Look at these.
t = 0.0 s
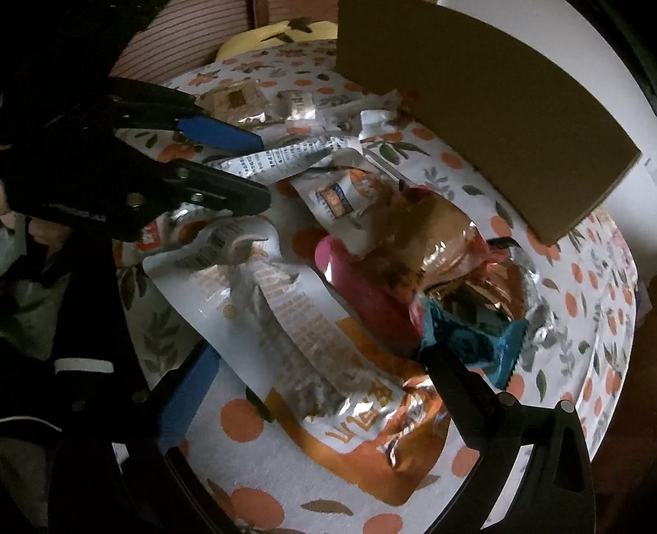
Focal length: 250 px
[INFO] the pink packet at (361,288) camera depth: 113 mm
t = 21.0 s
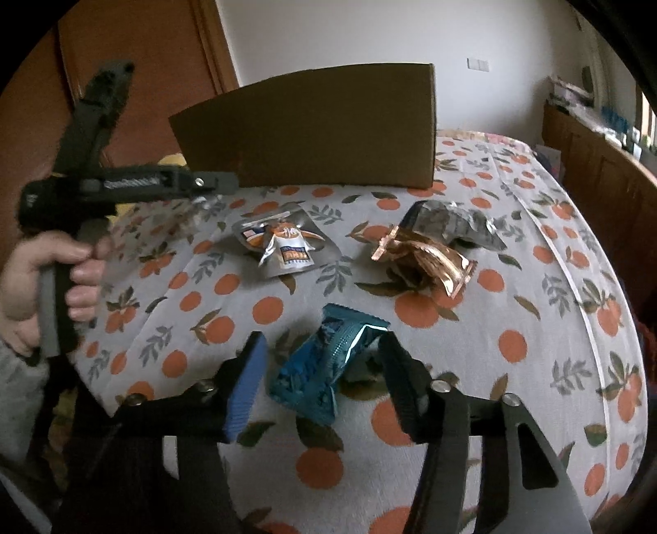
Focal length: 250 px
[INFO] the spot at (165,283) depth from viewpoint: 194 mm
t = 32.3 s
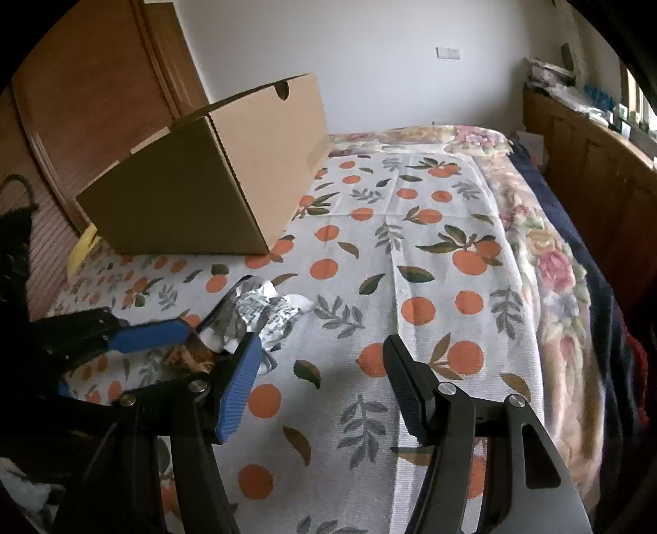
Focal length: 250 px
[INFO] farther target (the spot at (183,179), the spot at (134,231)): the spot at (134,231)
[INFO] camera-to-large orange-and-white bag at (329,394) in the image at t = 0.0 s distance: 88 mm
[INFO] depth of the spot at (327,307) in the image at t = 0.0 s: 109 mm
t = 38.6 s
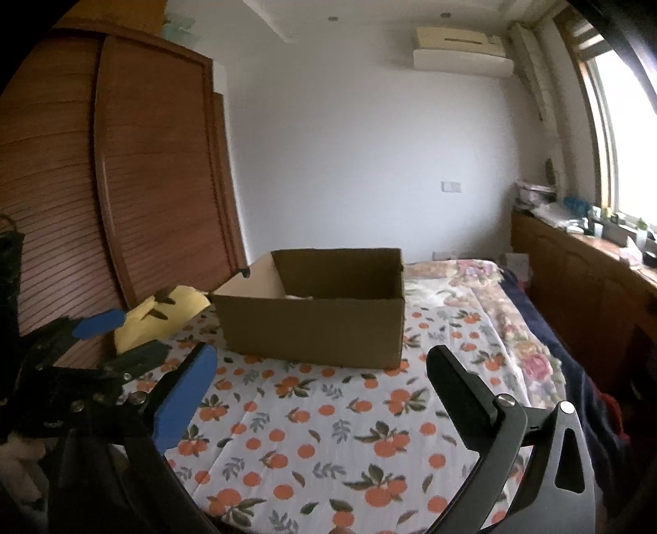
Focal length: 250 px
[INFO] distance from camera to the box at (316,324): 358 mm
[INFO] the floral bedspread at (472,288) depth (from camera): 1079 mm
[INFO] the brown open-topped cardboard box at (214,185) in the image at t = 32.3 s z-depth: 161 mm
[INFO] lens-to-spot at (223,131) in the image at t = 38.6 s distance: 2016 mm
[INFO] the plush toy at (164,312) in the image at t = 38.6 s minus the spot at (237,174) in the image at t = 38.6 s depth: -1552 mm
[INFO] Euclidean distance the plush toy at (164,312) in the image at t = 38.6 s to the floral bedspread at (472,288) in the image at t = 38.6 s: 1311 mm
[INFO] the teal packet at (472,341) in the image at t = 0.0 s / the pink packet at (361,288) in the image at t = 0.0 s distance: 58 mm
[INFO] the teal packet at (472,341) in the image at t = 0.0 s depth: 97 mm
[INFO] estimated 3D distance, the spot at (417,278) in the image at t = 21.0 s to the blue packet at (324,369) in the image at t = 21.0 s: 87 mm
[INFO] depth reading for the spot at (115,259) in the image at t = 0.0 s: 129 mm
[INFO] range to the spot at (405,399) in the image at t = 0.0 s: 88 mm
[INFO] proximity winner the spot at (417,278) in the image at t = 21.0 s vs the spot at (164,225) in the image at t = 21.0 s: the spot at (417,278) in the image at t = 21.0 s
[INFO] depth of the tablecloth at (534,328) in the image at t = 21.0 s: 109 mm
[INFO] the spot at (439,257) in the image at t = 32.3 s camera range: 168 mm
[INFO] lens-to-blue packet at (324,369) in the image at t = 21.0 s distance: 105 mm
